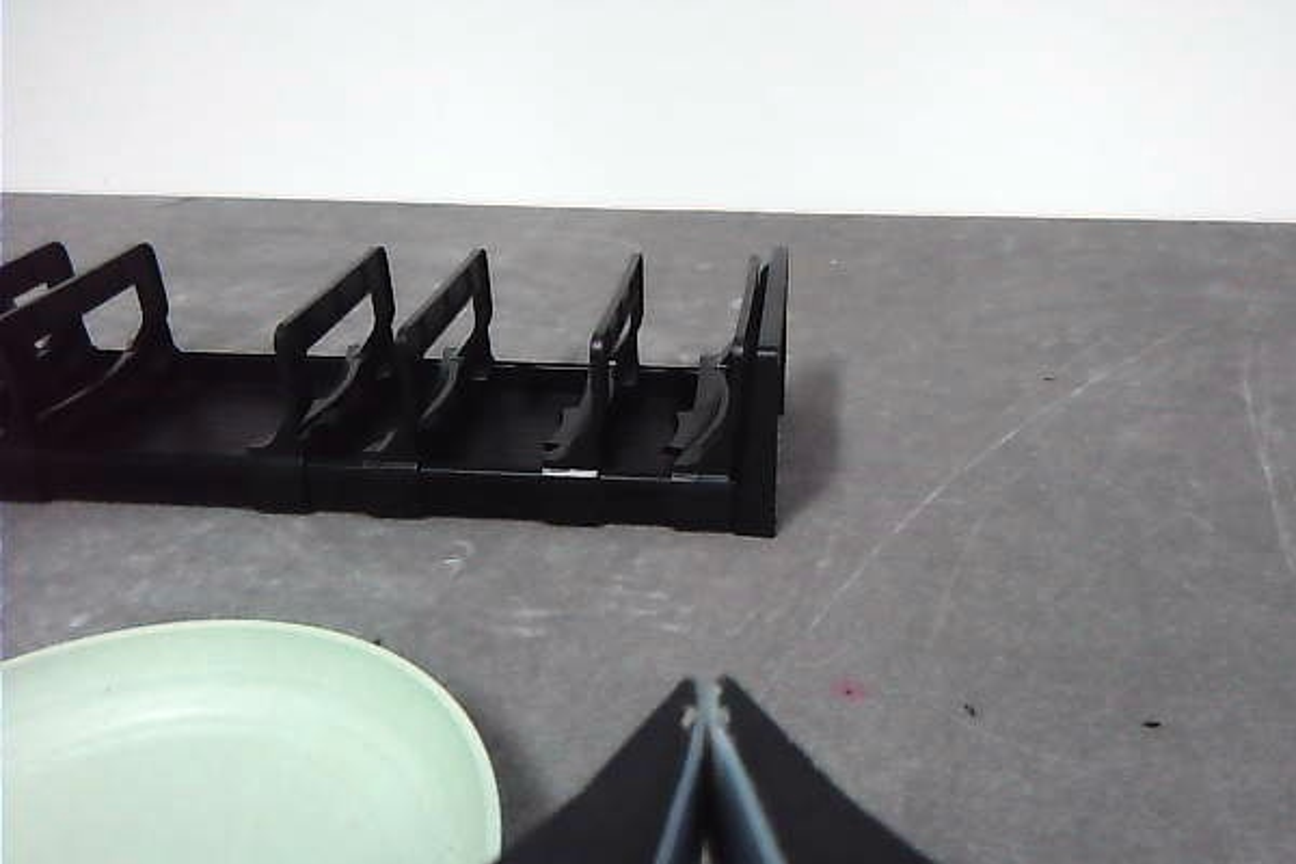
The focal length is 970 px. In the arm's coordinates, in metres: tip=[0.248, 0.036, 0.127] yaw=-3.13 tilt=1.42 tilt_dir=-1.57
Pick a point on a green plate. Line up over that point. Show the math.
Green plate: pixel (219, 811)
Spot straight below the gripper: below the image
Error right in the image ≈ -0.131 m
Error up in the image ≈ 0.092 m
Image right, in the arm's axes = (cos(yaw), sin(yaw)) = (cos(-3.13), sin(-3.13)) = (-1.000, -0.012)
Image up, in the arm's axes = (-sin(yaw), cos(yaw)) = (0.012, -1.000)
Move = error right · image right + error up · image up = -0.131 · (-1.000, -0.012) + 0.092 · (0.012, -1.000) = (0.132, -0.090) m
Goal = tip + move = (0.248, 0.036) + (0.132, -0.090) = (0.380, -0.054) m
Distance to move = √(0.132² + (-0.090)²) = 0.160 m
Lined up already (within 0.02 m)? 0.160 ≥ 0.02, so no
